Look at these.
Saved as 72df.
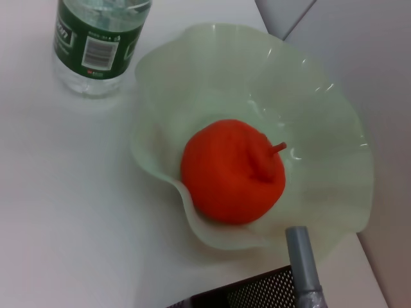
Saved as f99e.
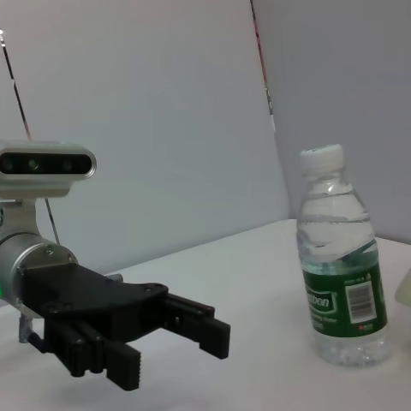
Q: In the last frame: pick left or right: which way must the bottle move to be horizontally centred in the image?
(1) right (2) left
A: (2) left
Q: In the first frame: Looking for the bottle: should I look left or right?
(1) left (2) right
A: (1) left
